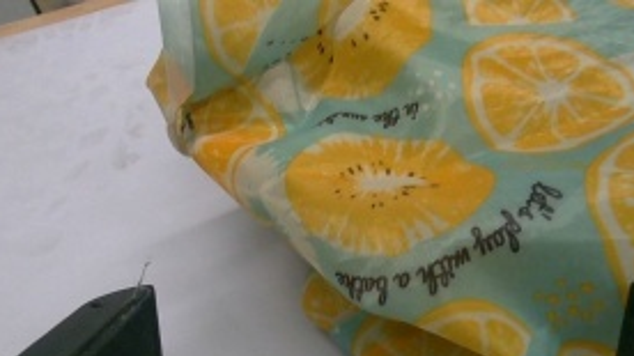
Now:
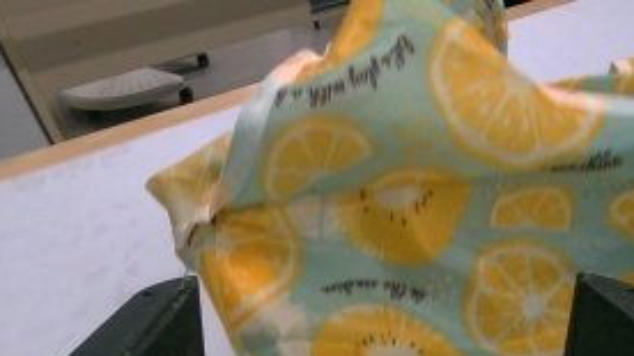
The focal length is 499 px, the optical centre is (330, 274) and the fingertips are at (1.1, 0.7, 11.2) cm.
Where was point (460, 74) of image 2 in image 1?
out of view
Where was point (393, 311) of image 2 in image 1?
[386, 141]
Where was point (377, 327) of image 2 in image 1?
[367, 155]
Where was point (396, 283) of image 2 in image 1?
[387, 112]
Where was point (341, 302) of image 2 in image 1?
[319, 134]
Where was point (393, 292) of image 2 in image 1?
[387, 122]
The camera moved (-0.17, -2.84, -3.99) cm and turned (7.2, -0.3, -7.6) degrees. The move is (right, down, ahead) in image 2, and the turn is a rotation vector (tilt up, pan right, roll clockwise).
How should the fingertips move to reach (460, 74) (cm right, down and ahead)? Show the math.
Same point in image 1: out of view, so can't triangulate
Depth by eye: about 15.5 cm
Right of the camera = (x - centre x) * depth / focal length = (460 - 330) * 15.5 / 499 = 4.0 cm
Down from the camera = (y - centre y) * depth / focal length = (74 - 274) * 15.5 / 499 = -6.2 cm
Offset = (right, down, depth) - fingertips = (4.0, -6.2, 15.5) - (1.1, 0.7, 11.2) = (2.9, -6.9, 4.3) cm
Is that point where the fingertips would close? no
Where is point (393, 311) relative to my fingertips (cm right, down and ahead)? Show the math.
Same point in image 1: (386, 141)
Lens distortion: small
With the camera's turn undone = (386, 141) rotated by (-7.2, 0.3, 7.6) degrees = (400, 215)
Shift in y = 215 - 311 = -96 px
Pixels from centre = 215 - 274 = -59 px
Depth = (focal length * move down - pixels from centre * move ahead) / shift = (499 * (-2.84) - (-59) * (-3.99)) / (-96) = (-1417.16 - 235.41) / (-96) = -1652.57 / (-96) = 17.2 cm
Right of the camera = (x - centre x) * depth / focal length = (393 - 330) * 17.2 / 499 = 2.2 cm
Down from the camera = (y - centre y) * depth / focal length = (311 - 274) * 17.2 / 499 = 1.3 cm
Offset = (right, down, depth) - fingertips = (2.2, 1.3, 17.2) - (1.1, 0.7, 11.2) = (1.1, 0.6, 6.0) cm
Is that point where the fingertips would close? no
